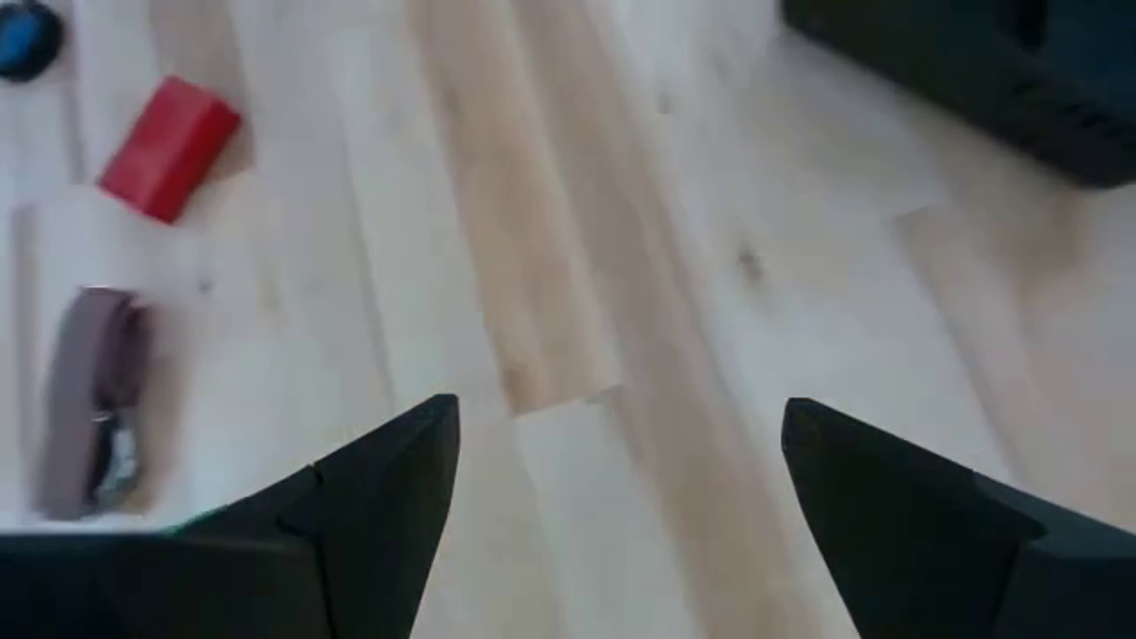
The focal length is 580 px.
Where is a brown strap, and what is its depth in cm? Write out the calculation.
Position in the image: (103, 331)
Opposite edges: (70, 519), (111, 290)
Size in pixels = √((111 - 70)² + (519 - 290)²) = 233 px
Real size ≈ 9.2 cm
Distance = focal length × real size / size in pixels = 580 × 9.2 / 233 = 22.9 cm
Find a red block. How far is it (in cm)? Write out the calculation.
Position in the image: (187, 123)
Opposite edges: (134, 206), (207, 92)
Size in pixels = √((207 - 134)² + (206 - 92)²) = 135 px
Real size ≈ 6.0 cm
Distance = focal length × real size / size in pixels = 580 × 6.0 / 135 = 25.8 cm
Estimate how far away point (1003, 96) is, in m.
0.188
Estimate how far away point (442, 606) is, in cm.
20.7
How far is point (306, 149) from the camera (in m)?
0.261
